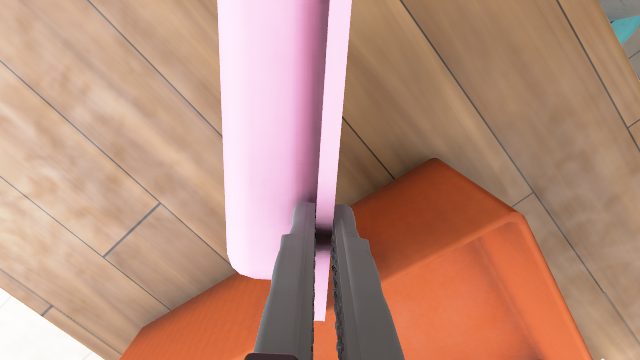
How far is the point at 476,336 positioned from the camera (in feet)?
1.073

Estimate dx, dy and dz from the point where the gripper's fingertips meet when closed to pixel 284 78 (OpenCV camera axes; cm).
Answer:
(-1.9, -6.9, -2.3)

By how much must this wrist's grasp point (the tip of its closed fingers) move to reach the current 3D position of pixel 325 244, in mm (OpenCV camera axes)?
(1, 10, -23)

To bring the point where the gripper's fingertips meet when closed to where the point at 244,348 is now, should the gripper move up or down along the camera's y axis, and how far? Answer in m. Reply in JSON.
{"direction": "down", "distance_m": 0.085}

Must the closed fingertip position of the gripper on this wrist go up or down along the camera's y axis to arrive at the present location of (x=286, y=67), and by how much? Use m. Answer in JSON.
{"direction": "up", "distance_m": 0.074}

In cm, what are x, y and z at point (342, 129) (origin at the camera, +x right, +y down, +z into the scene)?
(2.0, -4.4, 26.1)

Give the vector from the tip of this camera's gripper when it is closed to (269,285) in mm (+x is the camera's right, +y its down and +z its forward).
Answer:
(-42, 63, 72)

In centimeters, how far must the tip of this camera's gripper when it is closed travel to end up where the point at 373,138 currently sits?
12.1

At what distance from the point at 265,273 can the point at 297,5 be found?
144 millimetres

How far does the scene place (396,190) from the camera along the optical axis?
0.251 m

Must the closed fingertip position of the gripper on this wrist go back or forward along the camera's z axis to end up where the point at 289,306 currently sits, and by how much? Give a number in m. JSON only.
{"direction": "back", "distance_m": 0.080}

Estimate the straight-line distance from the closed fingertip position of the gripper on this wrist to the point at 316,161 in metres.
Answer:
0.031

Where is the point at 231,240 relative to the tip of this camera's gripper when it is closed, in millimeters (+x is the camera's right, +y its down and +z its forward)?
(-54, 15, 11)

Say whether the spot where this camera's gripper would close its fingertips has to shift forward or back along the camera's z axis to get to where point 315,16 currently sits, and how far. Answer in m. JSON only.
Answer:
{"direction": "back", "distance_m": 0.029}

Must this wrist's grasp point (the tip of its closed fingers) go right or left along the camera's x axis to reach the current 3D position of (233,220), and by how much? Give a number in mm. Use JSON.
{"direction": "left", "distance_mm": 51}

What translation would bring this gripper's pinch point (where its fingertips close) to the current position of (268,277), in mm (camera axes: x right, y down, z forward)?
(-33, 39, 17)

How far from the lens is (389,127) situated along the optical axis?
0.853ft

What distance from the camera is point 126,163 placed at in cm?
27.0

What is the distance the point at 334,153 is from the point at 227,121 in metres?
0.064

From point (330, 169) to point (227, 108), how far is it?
0.065 meters
